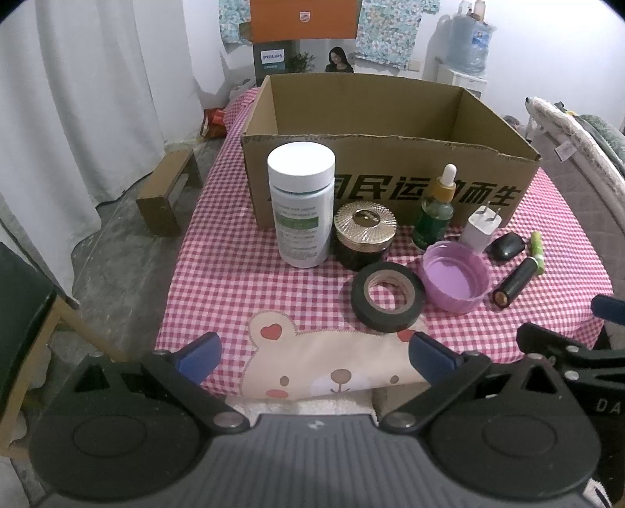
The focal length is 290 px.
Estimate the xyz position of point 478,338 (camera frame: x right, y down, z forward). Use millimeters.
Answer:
(139, 62, 217)

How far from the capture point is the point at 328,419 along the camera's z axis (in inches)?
2.38

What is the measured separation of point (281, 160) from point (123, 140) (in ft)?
4.44

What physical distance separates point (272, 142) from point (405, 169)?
117mm

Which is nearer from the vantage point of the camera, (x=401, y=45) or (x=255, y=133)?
(x=255, y=133)

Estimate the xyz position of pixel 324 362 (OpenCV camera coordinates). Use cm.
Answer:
(0.6, 6.9, 20.4)

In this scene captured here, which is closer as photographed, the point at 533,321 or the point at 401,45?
the point at 533,321

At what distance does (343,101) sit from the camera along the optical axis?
390mm

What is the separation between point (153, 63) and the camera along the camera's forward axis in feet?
3.59

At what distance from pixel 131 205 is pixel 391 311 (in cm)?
125.7

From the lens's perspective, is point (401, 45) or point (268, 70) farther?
point (401, 45)

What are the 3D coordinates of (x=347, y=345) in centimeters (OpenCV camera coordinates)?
(2.4, 5.9, 21.2)

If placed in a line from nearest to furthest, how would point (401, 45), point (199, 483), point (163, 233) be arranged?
point (199, 483) < point (163, 233) < point (401, 45)

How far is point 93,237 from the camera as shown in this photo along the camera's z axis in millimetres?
964

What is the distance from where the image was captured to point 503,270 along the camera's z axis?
0.872 ft

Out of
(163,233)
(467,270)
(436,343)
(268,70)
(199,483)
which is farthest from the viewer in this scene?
(268,70)

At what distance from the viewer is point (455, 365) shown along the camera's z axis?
89 millimetres

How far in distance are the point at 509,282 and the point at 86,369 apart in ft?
1.00

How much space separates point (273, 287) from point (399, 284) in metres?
0.11

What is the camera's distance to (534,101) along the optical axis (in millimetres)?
600

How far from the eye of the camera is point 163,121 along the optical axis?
1.36 m

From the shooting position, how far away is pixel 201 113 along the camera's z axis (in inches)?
53.90

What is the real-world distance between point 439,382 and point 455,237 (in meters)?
0.25
